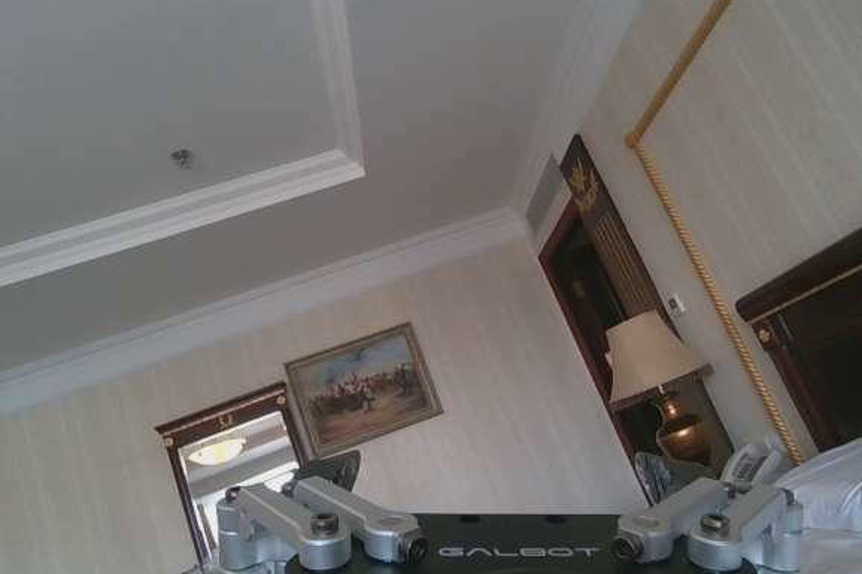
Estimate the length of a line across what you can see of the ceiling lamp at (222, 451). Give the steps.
Real size ≈ 31.1 cm
Edge pixels: (191, 462), (245, 444)
Size in pixels = √((245 − 191)² + (462 − 444)²) = 57 px
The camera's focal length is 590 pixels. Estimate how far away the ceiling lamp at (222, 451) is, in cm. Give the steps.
Depth = focal length × real size / size in pixels = 590 × 31.1 / 57 = 321.9 cm
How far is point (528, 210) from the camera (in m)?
3.791
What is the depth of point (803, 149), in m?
1.601
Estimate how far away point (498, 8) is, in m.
2.159
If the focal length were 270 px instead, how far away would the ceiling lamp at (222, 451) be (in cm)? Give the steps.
Depth = focal length × real size / size in pixels = 270 × 31.1 / 57 = 147.3 cm
